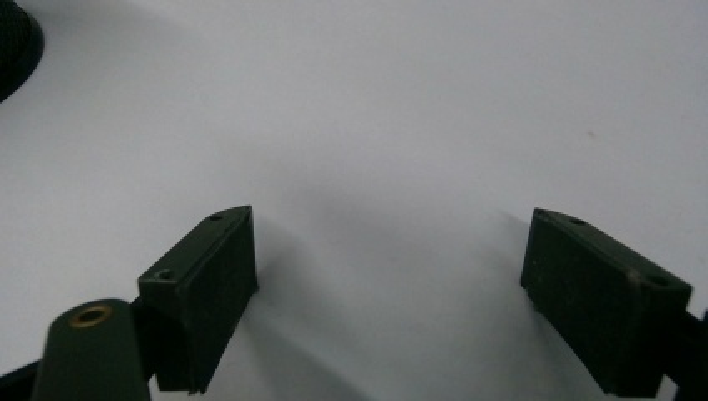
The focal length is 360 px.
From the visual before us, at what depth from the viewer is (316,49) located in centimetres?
15.0

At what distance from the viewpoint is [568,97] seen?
0.450 feet

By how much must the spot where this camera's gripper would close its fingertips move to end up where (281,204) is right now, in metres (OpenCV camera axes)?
(-0.032, -0.005, 0.002)

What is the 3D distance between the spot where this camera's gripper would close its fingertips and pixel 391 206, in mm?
6

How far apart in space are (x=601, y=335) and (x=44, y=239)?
146 millimetres

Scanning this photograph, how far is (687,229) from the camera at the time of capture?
0.111 metres

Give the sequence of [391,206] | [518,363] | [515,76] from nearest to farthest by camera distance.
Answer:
[518,363] → [391,206] → [515,76]

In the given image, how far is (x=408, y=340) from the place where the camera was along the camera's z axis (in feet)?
0.313

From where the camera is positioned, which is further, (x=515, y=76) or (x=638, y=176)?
(x=515, y=76)

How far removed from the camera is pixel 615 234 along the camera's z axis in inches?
4.33

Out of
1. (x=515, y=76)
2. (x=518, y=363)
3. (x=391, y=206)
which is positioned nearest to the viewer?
(x=518, y=363)

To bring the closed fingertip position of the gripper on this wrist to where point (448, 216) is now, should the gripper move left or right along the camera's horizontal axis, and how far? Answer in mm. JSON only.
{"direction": "right", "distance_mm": 21}

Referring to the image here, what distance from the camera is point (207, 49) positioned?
150mm

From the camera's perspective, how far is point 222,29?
15.6 cm

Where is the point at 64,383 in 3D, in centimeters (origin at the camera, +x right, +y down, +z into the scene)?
(-3.4, 2.2, 4.2)

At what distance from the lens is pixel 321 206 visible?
0.376ft

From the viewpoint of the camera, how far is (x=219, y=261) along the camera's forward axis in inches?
2.77

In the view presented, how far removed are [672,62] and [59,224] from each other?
0.232 metres

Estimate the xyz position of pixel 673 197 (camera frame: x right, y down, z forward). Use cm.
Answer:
(10.3, -0.1, 11.6)

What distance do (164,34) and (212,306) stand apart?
0.138 m

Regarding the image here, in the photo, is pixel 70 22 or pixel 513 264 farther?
pixel 70 22

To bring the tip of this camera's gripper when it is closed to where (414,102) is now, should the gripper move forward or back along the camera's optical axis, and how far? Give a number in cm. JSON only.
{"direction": "forward", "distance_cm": 2.3}

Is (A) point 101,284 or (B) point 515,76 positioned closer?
(A) point 101,284

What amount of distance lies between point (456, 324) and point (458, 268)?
0.016 meters

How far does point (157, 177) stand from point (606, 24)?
0.193 metres

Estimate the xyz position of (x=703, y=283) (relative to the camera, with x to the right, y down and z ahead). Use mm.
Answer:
(100, 24, 103)
